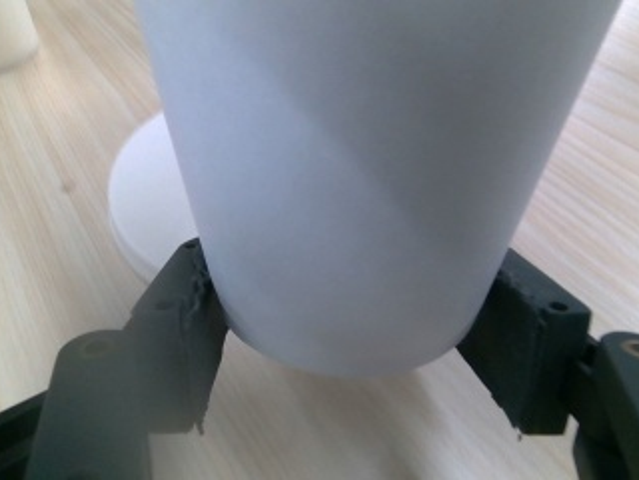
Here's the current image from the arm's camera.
[request] Estimate the distance from the camera to point 424,445. (in inches) No need to be exact. Don't use digits.
[reply] Five inches.
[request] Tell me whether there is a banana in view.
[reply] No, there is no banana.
[request] What distance separates point 216,345 from the camera? (in inches) No need to be exact. Don't use digits.
[reply] Three inches.
[request] I want to know how far the white cup at 358,189 is from the camera. (in inches) No need to be exact. Don't use digits.
[reply] Two inches.
[request] How far is point 554,377 from where the picture was taken? (in inches) No need to be exact. Don't use digits.
[reply] Three inches.
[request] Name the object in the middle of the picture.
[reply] It is a plain white object shaped like a cup, tapering toward the bottom.
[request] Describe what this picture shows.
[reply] A black gripper holds a white cup-like object above a light wood-grain surface, with a flat white disc behind it and part of another pale object at the top left.
